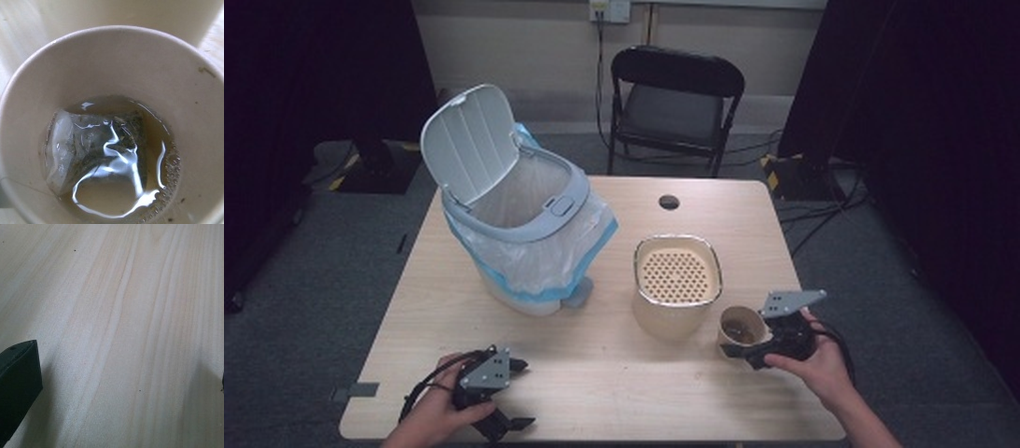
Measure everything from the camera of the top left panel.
Input: What's the straight distance from the spot at x=67, y=76 over to the spot at x=218, y=57?
(A) 3.5 in
(B) 6.2 in
Output: B
Input: I need the actual distance from the spot at x=20, y=14 to the spot at x=19, y=30, not the on-screen one.
(A) 0.8 in
(B) 1.2 in
Output: B
Input: Work out how far the spot at x=150, y=16 is from the spot at x=64, y=20.
(A) 6.8 in
(B) 1.3 in
(C) 2.2 in
(D) 3.9 in
Output: D
Input: Is the spot at x=150, y=16 in excess of 20 in from the lens?
(A) No
(B) Yes
Output: A
Input: Does the spot at x=19, y=30 or the spot at x=125, y=81 sit farther from the camera?
(A) the spot at x=19, y=30
(B) the spot at x=125, y=81
Output: A
Input: Compare the spot at x=64, y=20 with the spot at x=67, y=76: which one is closer to the camera?
(A) the spot at x=67, y=76
(B) the spot at x=64, y=20
Output: A
Input: Quick one: depth of the spot at x=218, y=57?
(A) 12.3 in
(B) 8.1 in
Output: B
